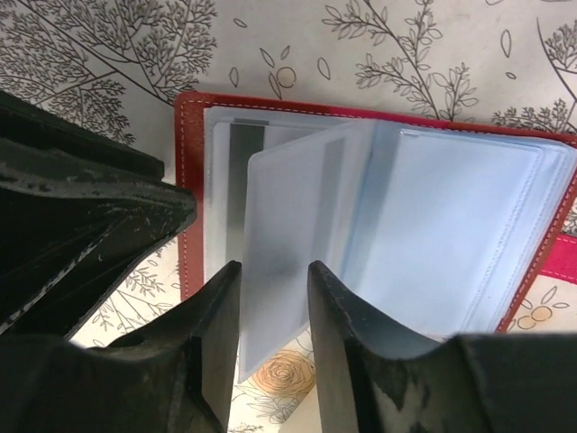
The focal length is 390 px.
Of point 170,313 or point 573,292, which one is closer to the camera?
point 170,313

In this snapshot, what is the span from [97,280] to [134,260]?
0.54 inches

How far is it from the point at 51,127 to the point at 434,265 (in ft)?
0.496

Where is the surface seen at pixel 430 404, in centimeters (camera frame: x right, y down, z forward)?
(1.3, 1.7, 3.6)

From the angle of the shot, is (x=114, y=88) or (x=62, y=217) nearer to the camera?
(x=62, y=217)

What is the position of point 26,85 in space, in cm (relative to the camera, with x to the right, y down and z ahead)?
(-10.4, -5.2, 15.1)

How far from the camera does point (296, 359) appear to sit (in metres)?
0.213

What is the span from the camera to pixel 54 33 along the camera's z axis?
142mm

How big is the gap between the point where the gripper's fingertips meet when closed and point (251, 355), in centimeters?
4.2

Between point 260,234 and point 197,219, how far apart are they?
0.040m

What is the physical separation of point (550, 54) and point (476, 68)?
0.080 ft

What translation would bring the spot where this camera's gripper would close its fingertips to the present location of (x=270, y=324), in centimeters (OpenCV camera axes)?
(-0.2, 2.5, 1.3)

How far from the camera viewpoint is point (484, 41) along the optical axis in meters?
0.136

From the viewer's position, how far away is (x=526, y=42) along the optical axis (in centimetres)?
13.5

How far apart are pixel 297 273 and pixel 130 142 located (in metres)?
0.088

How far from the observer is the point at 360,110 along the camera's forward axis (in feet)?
0.484

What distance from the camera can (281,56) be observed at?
14.1cm

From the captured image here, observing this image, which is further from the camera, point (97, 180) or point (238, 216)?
point (238, 216)

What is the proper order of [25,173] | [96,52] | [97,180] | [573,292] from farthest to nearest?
[573,292], [96,52], [97,180], [25,173]

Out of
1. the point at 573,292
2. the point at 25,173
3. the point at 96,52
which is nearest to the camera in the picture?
the point at 25,173

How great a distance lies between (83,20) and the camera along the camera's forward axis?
0.456 ft

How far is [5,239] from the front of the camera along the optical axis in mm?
93

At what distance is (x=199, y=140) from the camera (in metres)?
0.149

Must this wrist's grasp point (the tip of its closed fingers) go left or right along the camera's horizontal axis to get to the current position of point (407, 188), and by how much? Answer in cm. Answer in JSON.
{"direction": "right", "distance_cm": 5.1}

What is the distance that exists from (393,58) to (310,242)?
2.94 inches

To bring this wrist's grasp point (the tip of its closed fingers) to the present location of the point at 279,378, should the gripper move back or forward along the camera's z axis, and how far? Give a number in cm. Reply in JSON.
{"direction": "forward", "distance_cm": 7.2}

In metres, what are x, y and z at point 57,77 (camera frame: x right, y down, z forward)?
(-0.090, -0.054, 0.149)
